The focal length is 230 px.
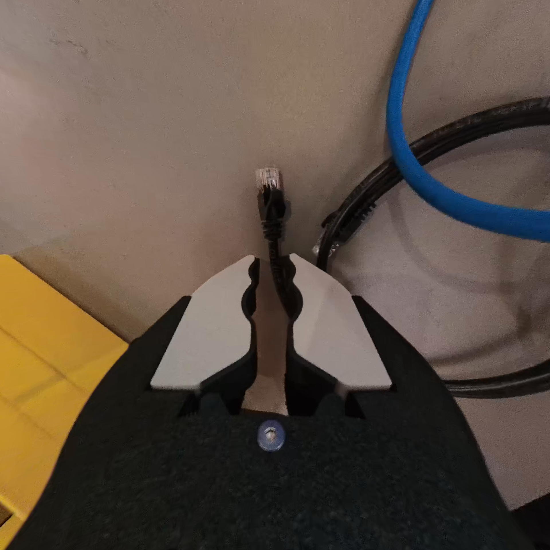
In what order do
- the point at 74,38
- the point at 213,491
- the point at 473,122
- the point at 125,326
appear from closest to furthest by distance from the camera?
the point at 213,491
the point at 473,122
the point at 74,38
the point at 125,326

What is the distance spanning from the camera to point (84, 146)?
15.9 cm

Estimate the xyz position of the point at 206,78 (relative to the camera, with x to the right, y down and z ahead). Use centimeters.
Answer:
(-3.8, -11.0, 12.9)

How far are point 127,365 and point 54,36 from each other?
8.32 inches

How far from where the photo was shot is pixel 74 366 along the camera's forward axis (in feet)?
0.521

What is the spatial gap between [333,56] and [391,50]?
1.04 inches

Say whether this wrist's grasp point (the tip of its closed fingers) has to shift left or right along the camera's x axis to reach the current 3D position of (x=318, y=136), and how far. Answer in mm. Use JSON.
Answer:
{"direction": "right", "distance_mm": 24}

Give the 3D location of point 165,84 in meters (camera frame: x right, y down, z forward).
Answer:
(-0.064, -0.112, 0.135)

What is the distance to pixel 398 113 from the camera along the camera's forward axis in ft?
0.315

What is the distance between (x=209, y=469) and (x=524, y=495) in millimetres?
232

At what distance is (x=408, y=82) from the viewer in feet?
0.355

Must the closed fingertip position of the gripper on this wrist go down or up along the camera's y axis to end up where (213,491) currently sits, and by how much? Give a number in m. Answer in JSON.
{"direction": "down", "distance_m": 0.049}

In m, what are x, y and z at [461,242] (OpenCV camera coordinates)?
(0.098, -0.017, 0.121)

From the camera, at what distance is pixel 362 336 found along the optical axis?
77 millimetres

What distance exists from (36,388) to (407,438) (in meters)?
0.194

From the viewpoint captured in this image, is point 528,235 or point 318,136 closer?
point 528,235

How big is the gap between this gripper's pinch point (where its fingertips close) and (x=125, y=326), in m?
0.148

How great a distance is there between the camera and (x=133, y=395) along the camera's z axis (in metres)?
0.060

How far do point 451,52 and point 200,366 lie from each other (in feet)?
0.536

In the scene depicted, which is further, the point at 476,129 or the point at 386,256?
the point at 386,256

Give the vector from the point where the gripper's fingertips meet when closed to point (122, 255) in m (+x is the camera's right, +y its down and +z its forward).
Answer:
(-0.116, -0.005, 0.035)

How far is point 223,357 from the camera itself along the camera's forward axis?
2.74 inches

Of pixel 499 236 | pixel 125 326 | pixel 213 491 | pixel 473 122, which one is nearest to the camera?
pixel 213 491

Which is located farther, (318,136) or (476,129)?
(318,136)

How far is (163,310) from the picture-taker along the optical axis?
0.183 meters

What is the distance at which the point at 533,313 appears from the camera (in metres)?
0.122

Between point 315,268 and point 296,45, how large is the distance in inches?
4.39
